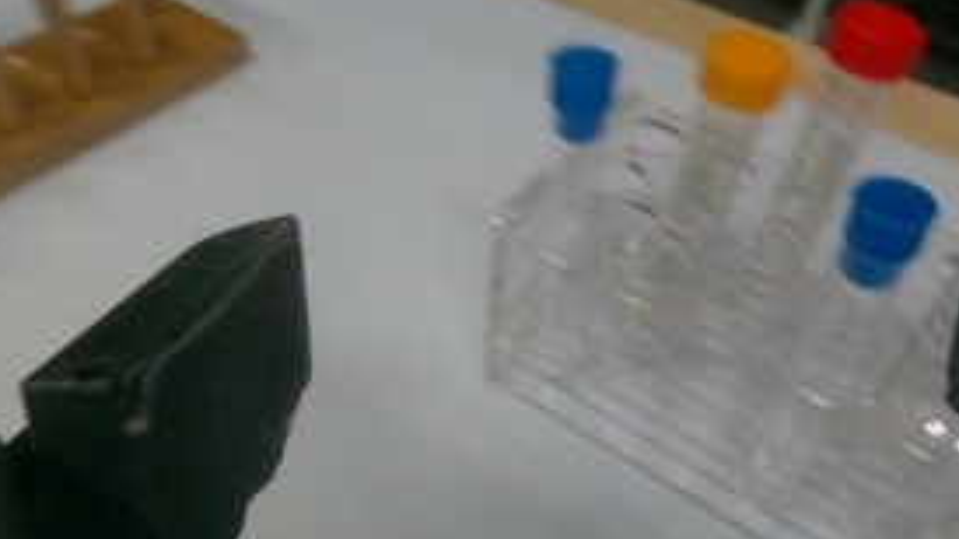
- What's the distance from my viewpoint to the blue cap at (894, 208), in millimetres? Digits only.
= 158
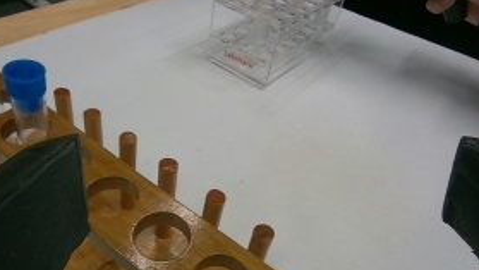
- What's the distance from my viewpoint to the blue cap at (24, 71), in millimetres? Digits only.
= 160
